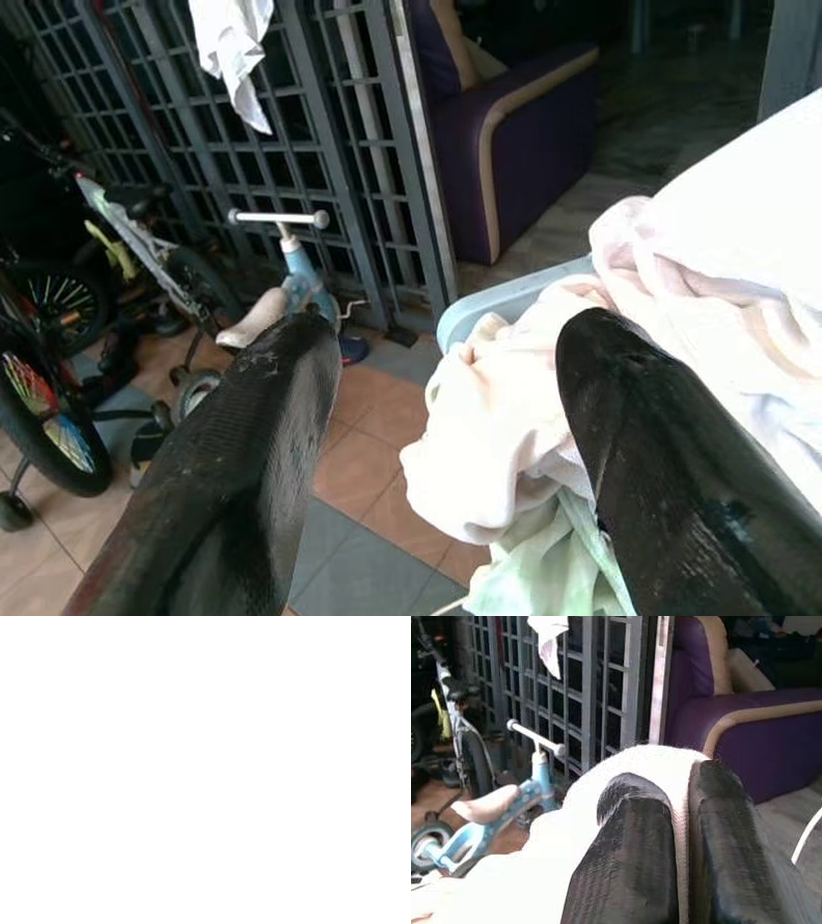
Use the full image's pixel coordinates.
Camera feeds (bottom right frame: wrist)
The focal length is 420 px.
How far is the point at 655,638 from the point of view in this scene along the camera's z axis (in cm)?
121.5

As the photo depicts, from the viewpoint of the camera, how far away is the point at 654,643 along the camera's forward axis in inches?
47.98

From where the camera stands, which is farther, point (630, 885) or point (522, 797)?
point (522, 797)

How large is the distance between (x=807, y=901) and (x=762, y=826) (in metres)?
0.015

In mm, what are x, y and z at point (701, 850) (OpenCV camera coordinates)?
(14, 13, 70)

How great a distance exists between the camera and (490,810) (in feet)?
4.318

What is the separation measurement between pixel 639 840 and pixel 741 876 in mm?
16

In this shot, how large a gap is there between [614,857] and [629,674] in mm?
1176

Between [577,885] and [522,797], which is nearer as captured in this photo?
[577,885]

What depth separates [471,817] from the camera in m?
1.278

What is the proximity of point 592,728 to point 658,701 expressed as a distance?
9.01 inches

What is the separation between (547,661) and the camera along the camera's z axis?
143.2 cm

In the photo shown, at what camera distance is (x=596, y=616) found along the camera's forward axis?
1.191 m

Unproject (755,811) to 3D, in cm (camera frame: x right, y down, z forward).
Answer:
(2.5, 0.7, 7.5)

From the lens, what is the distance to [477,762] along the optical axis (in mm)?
1507

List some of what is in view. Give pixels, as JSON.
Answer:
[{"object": "purple armchair", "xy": [764, 733]}]

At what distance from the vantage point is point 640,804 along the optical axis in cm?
7.6
